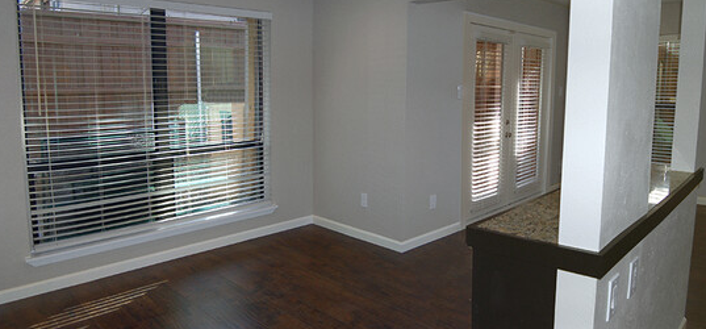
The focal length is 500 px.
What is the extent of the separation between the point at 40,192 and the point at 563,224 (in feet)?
10.8

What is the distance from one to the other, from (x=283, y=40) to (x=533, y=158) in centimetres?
333

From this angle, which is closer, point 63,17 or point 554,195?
point 554,195

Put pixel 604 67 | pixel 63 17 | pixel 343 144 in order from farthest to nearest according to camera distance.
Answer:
1. pixel 343 144
2. pixel 63 17
3. pixel 604 67

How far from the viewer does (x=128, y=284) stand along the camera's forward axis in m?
3.53

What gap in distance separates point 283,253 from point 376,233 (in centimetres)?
84

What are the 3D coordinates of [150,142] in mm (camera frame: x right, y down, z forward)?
(-1533, -164, 3792)

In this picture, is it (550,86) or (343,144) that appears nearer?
(343,144)

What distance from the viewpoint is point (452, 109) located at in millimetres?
4584

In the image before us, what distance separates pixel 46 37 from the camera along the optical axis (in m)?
3.26

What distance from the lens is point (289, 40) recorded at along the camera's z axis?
181 inches

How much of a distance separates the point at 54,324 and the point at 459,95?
11.7 feet

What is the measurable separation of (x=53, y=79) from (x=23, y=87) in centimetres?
18

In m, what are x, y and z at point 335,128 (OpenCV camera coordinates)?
(-0.16, -0.34, 4.67)

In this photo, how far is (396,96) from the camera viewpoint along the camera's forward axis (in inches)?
162

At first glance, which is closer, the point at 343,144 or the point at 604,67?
the point at 604,67

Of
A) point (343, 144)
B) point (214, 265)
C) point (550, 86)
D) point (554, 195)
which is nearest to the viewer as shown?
point (554, 195)

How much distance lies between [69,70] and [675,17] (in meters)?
6.40

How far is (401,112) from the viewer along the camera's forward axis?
4.10m

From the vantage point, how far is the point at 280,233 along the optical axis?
4721 mm

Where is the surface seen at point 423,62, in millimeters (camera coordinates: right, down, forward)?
(592, -851, 4199)

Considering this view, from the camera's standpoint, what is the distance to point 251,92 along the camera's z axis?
14.4 feet

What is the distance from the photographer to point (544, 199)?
2175 millimetres
